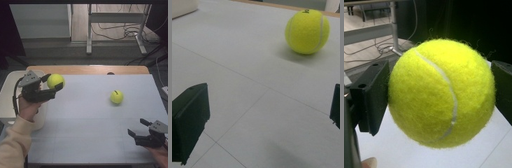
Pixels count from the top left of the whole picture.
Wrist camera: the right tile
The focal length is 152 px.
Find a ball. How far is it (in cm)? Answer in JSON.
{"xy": [441, 93], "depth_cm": 8.0}
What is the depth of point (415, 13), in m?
1.834
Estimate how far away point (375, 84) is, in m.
0.084
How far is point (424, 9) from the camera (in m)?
1.717
